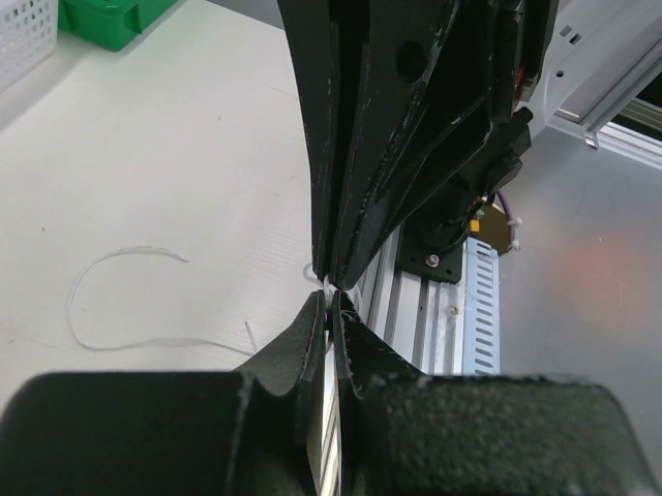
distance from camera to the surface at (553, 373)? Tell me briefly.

Approximately 15.7 inches.

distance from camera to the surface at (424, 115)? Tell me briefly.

Approximately 4.7 inches.

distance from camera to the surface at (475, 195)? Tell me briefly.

Approximately 15.6 inches.

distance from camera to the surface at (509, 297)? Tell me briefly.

Approximately 17.1 inches.

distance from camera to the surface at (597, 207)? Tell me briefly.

Approximately 21.9 inches.

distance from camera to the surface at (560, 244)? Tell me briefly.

Approximately 19.6 inches.

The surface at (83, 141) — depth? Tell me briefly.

About 15.5 inches.

